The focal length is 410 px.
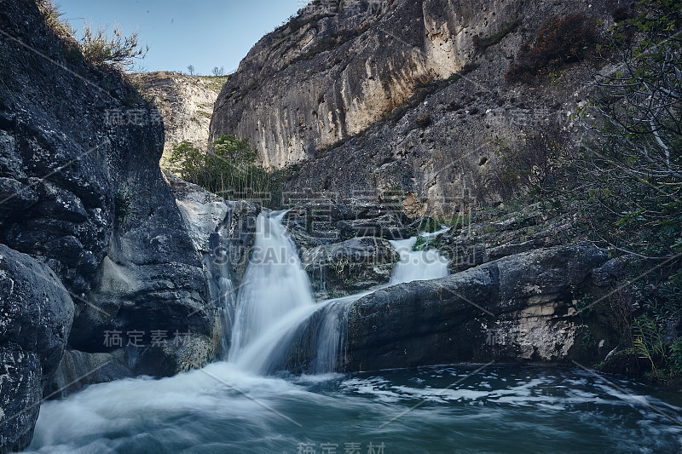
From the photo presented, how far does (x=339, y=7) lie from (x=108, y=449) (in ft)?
88.0

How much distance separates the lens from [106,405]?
5574 millimetres

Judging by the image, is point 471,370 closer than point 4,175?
No

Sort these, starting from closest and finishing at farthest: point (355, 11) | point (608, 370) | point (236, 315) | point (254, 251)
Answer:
point (608, 370) → point (236, 315) → point (254, 251) → point (355, 11)

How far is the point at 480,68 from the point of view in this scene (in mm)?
17875

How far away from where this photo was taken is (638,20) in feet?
12.1

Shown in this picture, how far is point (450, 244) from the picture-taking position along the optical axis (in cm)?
1114

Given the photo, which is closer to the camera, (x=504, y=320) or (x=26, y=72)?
(x=26, y=72)

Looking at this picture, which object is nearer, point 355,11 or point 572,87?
point 572,87

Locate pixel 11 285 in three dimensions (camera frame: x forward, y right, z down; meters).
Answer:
(3.83, -3.07, 0.55)

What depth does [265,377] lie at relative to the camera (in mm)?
7582

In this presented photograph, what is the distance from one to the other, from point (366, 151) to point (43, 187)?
15767 mm

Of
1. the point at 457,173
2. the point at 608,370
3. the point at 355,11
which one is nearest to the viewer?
the point at 608,370

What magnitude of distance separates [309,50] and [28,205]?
23070mm

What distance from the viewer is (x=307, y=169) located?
73.7 ft

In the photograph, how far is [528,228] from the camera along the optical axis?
9.55 meters

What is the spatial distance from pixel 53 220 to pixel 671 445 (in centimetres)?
743

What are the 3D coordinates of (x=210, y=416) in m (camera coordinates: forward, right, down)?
(5.60, -1.77, 2.59)

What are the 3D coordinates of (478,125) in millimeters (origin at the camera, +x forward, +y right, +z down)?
(16609, 5554, -4092)

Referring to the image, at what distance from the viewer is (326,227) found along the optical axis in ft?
42.4

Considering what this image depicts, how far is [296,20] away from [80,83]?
2412cm

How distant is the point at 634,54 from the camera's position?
388 cm

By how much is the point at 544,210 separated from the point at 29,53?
1016 cm
